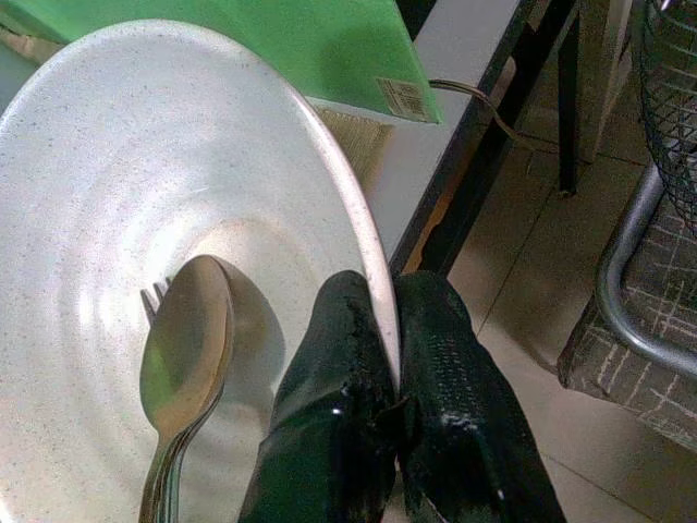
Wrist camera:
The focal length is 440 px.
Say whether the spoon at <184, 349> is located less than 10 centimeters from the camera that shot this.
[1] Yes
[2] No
2
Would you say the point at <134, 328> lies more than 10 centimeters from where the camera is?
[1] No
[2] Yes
2
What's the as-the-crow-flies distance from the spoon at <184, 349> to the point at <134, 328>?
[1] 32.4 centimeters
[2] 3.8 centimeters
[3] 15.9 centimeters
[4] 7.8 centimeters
2
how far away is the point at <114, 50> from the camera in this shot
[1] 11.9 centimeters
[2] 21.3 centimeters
1
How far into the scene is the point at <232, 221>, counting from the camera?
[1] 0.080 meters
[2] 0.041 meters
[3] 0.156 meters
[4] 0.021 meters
3
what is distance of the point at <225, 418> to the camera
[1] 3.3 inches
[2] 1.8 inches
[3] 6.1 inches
3
